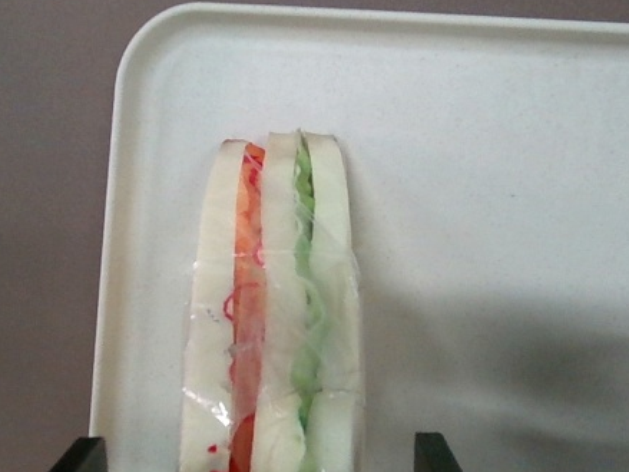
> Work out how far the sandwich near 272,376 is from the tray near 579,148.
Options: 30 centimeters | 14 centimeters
14 centimeters
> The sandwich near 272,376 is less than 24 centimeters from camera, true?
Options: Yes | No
Yes
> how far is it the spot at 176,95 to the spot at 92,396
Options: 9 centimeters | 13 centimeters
13 centimeters
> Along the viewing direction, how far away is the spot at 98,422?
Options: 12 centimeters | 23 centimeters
23 centimeters
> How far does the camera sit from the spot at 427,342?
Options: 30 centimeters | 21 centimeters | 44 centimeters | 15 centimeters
21 centimeters
